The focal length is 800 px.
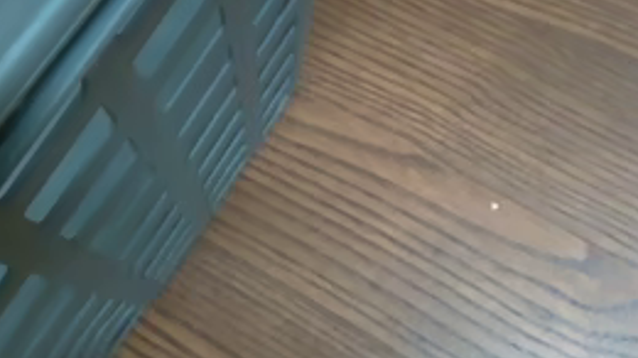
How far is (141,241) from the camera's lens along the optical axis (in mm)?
245

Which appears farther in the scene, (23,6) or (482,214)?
(482,214)

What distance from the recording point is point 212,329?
353 mm

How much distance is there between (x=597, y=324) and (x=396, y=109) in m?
0.129

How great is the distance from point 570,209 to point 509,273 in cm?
4.0

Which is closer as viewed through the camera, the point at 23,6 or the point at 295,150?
the point at 23,6

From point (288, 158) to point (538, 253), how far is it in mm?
119

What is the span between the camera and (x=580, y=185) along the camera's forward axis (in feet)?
1.204

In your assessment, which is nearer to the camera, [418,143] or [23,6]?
[23,6]

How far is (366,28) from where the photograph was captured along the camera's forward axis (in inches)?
15.31

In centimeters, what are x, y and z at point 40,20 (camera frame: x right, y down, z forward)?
(-3.8, -2.2, 10.8)

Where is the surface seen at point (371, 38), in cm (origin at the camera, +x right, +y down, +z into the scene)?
(2.4, -6.6, 38.8)

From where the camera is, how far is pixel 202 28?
0.607 feet

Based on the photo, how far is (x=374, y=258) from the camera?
360mm

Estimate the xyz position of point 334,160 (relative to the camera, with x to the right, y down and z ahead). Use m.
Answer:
(0.006, -0.008, 0.372)

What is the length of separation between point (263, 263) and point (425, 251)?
0.072 metres

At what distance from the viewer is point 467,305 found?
13.93 inches

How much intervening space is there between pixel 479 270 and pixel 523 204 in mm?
36

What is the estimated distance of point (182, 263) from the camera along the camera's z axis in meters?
0.358

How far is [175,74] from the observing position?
184 millimetres

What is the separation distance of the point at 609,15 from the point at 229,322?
8.85 inches
